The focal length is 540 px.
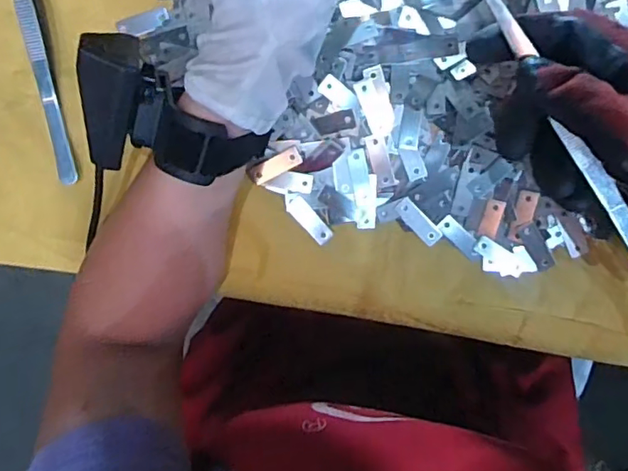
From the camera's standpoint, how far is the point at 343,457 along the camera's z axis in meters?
0.285

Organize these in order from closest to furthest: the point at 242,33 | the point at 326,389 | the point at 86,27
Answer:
the point at 242,33, the point at 86,27, the point at 326,389

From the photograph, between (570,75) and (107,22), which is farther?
(107,22)

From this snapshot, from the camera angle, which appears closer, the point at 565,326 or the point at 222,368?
the point at 565,326

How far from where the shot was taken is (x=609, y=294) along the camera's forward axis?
35.4 centimetres

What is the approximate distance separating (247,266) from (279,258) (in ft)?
0.077

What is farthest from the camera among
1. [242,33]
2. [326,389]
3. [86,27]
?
[326,389]

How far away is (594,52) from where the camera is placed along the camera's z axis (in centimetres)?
25.1

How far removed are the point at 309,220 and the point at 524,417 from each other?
271 mm

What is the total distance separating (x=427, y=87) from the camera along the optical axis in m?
0.335

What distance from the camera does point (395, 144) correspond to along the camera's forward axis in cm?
34.3

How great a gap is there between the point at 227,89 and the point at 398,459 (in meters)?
0.209

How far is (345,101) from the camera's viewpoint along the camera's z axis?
0.338m

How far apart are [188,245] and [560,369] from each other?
0.342m

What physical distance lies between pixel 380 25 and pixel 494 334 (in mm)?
217

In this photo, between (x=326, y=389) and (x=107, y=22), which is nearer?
(x=107, y=22)

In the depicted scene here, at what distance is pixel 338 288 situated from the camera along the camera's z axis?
0.365 metres

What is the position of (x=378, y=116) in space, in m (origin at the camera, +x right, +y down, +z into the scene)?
(0.040, -0.075, 0.339)

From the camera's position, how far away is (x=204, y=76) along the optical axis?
25.8cm

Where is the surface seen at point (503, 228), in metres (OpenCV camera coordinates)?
(0.124, -0.005, 0.353)

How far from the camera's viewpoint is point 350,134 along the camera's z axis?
0.343 m

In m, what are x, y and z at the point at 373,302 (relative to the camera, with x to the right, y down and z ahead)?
(0.040, 0.045, 0.364)

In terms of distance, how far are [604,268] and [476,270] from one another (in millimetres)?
82
